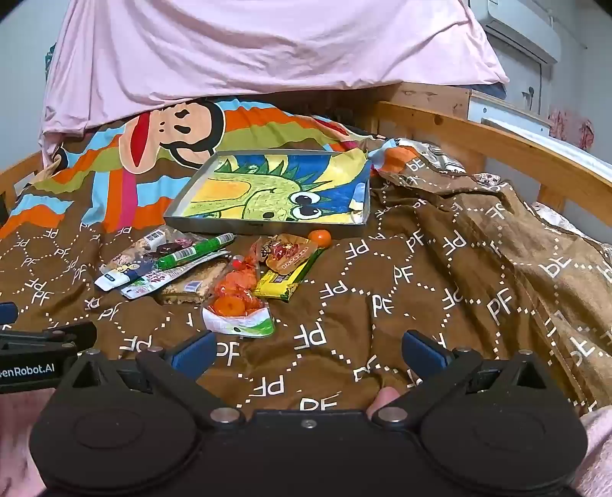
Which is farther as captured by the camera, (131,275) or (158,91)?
(158,91)

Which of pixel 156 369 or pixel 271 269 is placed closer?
pixel 156 369

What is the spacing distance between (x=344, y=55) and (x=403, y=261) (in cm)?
64.1

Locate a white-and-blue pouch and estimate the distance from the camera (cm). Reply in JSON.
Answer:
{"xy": [113, 279], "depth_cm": 31.2}

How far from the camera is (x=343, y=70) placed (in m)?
0.665

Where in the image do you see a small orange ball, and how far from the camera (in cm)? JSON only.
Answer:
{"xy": [320, 238], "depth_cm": 39.8}

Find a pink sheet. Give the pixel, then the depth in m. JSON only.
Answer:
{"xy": [249, 46], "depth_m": 0.626}

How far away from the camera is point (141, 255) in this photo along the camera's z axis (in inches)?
14.69

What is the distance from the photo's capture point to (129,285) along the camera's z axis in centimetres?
32.3

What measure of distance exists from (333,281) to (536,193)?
1.158 feet

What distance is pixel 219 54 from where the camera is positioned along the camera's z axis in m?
0.637

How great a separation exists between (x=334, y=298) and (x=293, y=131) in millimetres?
510

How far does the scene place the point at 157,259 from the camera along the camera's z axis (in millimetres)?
363

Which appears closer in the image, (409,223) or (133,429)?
(133,429)

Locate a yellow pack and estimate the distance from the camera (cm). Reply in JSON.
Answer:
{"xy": [287, 285], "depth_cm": 32.6}

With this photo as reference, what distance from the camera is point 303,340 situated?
0.271 meters

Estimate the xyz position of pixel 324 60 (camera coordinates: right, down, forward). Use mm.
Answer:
(44, -563, 645)

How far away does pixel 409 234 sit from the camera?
395 mm

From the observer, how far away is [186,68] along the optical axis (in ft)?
2.130

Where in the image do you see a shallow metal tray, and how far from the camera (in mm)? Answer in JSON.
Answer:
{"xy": [264, 228], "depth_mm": 438}

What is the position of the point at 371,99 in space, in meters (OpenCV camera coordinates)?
(0.196, -0.515, 0.776)

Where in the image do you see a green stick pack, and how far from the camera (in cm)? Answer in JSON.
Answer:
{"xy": [196, 250], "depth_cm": 38.8}

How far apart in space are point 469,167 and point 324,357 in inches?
17.93
